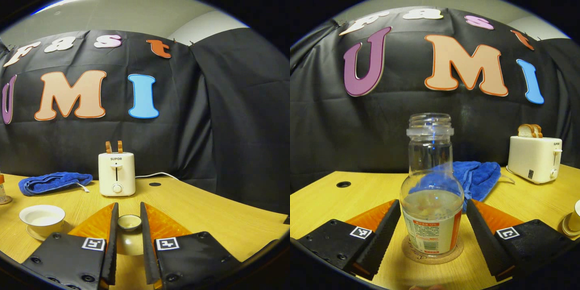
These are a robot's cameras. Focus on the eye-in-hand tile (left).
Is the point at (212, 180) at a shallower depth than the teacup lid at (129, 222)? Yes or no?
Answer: no
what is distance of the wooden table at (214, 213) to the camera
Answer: I'd say 26.0 centimetres.
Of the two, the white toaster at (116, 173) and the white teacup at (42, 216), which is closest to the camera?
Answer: The white teacup is the nearer one.
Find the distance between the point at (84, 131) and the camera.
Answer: The depth is 61.2 centimetres.
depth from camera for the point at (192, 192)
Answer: Close to 46.3 centimetres.
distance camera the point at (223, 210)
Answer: Close to 26.9 centimetres.
